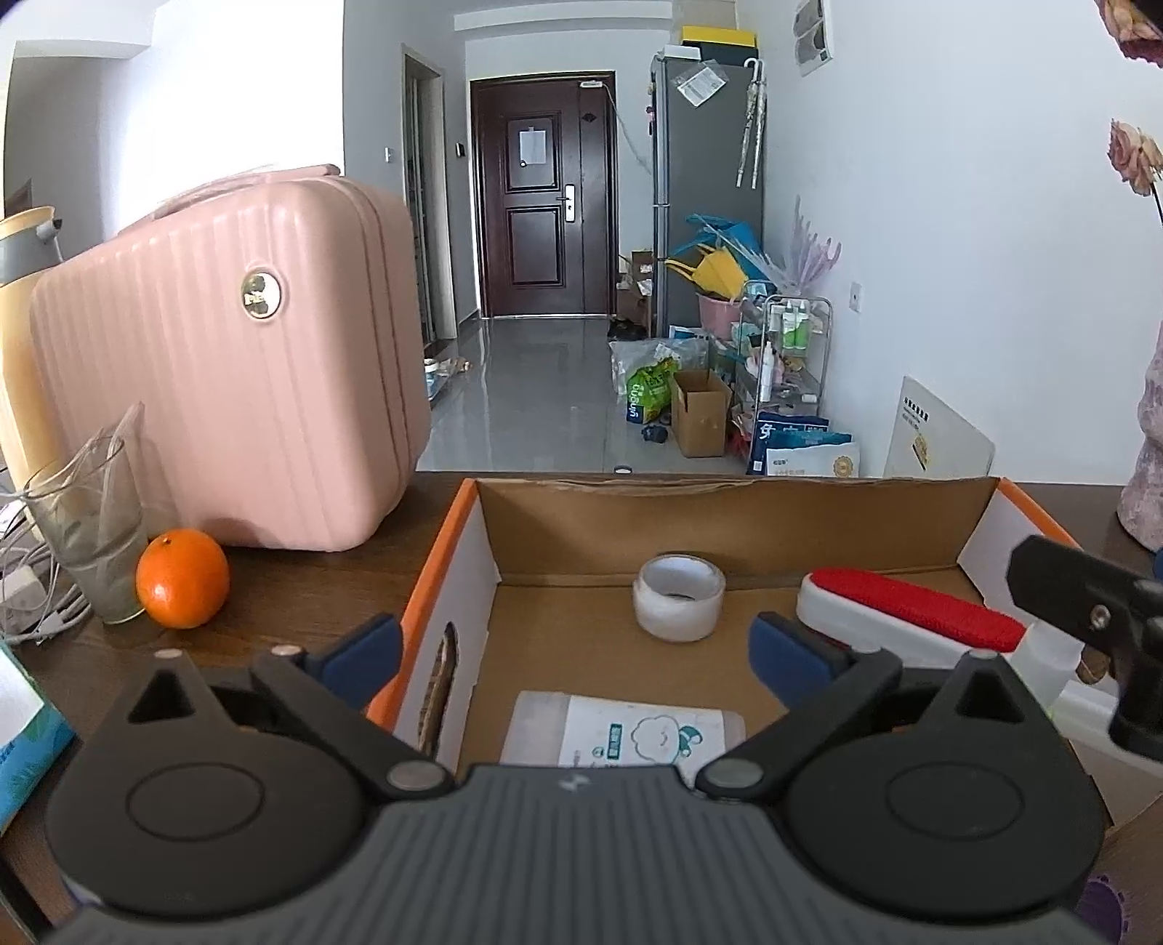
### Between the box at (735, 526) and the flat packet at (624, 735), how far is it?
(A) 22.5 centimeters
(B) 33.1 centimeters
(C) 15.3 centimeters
(C) 15.3 centimeters

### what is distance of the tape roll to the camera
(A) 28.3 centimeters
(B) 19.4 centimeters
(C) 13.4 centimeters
(A) 28.3 centimeters

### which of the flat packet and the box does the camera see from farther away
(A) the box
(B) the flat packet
(A) the box

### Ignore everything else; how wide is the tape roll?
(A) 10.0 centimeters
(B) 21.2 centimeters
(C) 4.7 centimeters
(C) 4.7 centimeters

